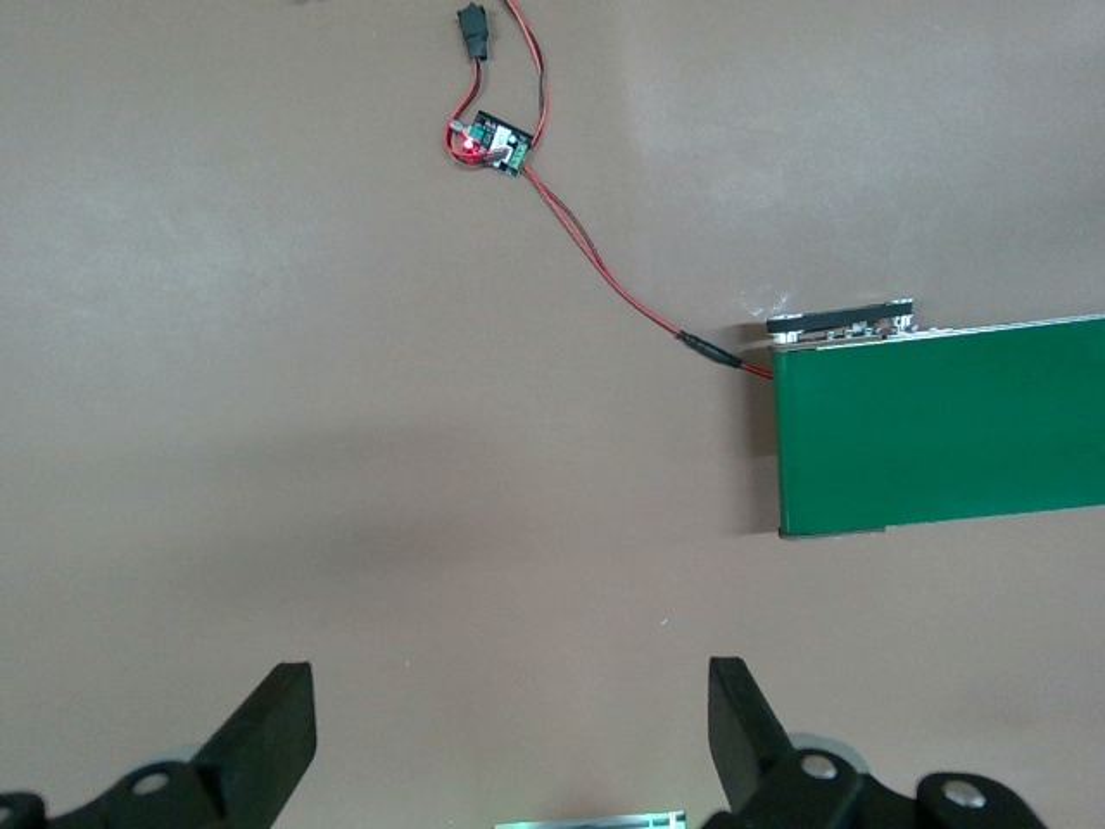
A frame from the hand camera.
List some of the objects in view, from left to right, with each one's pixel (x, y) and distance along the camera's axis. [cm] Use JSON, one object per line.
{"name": "small green circuit board", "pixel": [489, 132], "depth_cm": 53.6}
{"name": "black wire connector", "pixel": [701, 346], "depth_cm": 57.3}
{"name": "green circuit board panel", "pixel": [917, 427], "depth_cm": 51.3}

